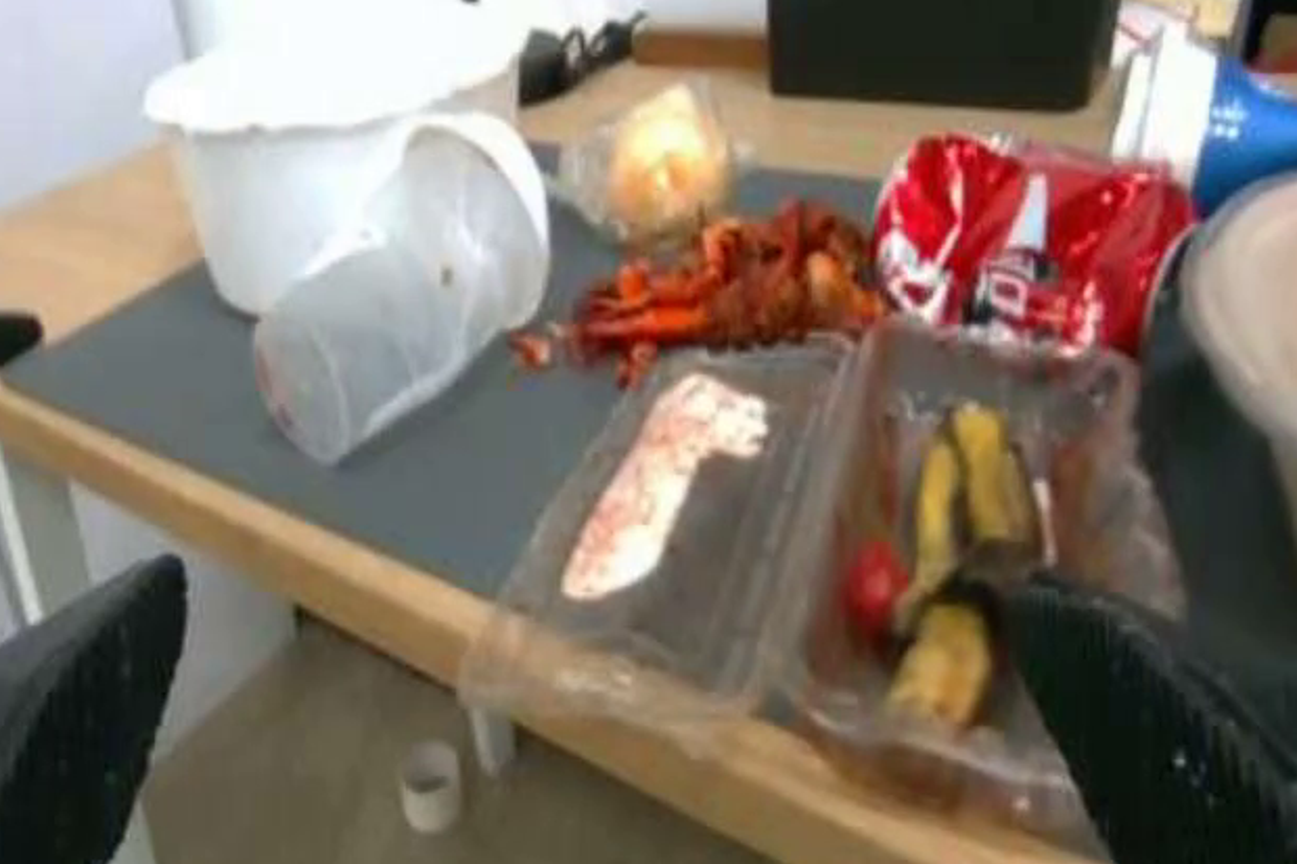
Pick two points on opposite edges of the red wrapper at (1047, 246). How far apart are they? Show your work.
Real size: about 12.4 cm
Edge pixels: (877, 212), (1160, 270)
Apparent size = sqrt((1160 - 877)^2 + (270 - 212)^2) = 289 px
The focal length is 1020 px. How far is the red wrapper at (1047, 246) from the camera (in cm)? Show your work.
Depth = focal length * real size / apparent size = 1020 * 12.4 / 289 = 43.8 cm
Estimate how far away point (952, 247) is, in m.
0.461
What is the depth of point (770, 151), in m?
0.702
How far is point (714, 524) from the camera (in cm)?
34.0
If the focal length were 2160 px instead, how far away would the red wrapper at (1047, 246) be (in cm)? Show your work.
Depth = focal length * real size / apparent size = 2160 * 12.4 / 289 = 92.7 cm
